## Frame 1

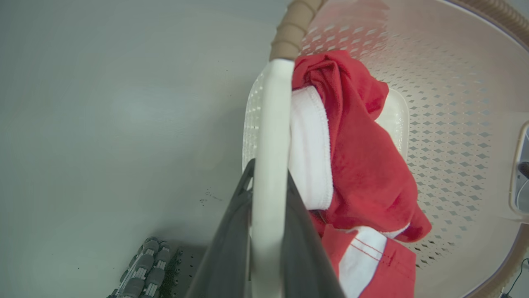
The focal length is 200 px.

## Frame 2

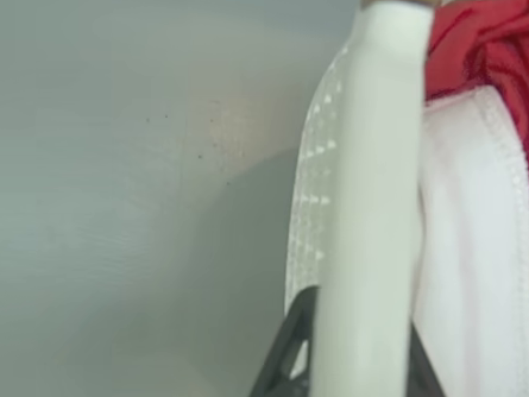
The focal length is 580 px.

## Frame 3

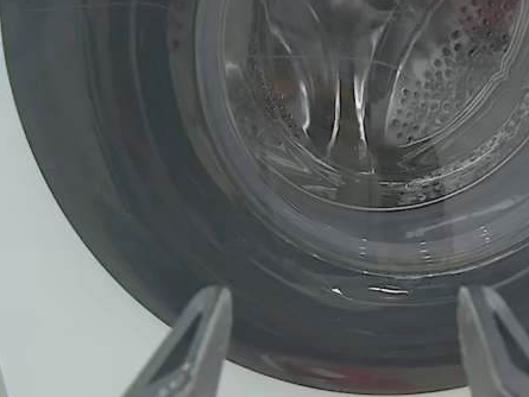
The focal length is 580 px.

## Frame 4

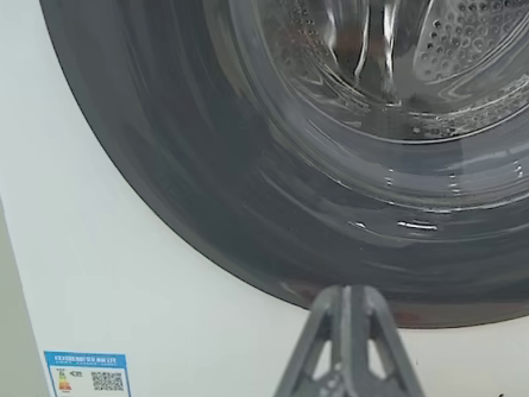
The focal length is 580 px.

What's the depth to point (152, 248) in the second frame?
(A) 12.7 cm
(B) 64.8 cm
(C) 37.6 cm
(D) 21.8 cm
D
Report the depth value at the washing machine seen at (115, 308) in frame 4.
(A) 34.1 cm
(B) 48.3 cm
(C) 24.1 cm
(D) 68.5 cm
B
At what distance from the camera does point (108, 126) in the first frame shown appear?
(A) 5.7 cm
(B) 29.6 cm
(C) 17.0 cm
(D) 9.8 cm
B
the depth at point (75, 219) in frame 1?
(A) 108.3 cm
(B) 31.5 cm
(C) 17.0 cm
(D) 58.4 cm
B
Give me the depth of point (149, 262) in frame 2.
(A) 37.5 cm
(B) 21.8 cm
B
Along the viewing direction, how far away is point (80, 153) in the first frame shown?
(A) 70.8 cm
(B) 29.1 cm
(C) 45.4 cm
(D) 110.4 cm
B
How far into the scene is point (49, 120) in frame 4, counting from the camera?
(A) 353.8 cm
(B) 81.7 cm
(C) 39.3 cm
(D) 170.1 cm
C
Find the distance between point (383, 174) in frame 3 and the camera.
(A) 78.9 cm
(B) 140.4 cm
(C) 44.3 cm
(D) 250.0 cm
C
